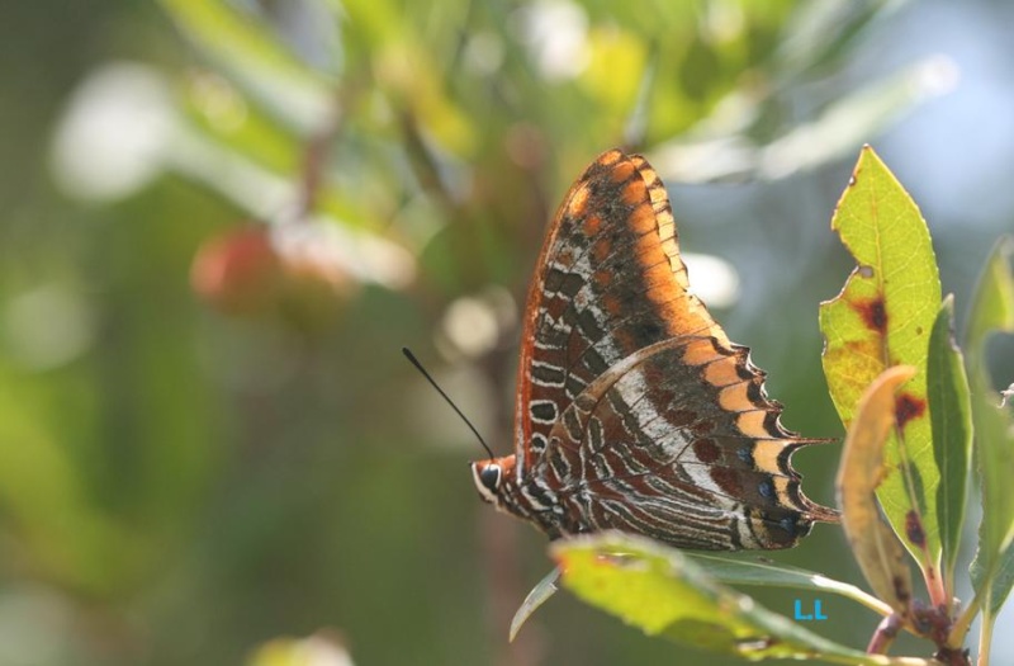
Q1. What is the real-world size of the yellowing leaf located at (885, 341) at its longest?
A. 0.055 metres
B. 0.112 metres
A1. A. 0.055 metres

